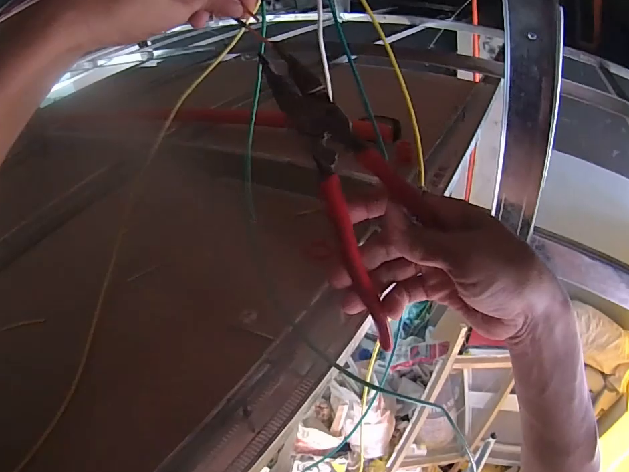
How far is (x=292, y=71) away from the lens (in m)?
0.254

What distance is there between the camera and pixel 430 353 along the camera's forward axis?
9.769 feet

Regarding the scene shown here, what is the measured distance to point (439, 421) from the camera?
256.0 centimetres

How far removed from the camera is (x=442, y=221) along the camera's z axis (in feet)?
0.820

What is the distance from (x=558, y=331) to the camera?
0.238 meters

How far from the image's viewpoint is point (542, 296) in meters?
0.226

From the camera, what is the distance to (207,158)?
0.477m
